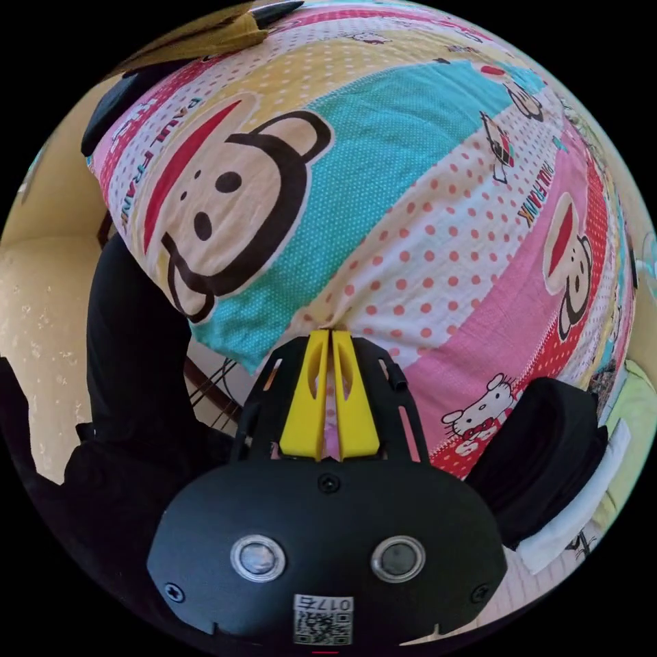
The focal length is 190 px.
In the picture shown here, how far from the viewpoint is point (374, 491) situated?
0.04m

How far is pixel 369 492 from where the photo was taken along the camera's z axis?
4.2 centimetres

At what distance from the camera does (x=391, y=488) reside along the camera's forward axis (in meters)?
0.04
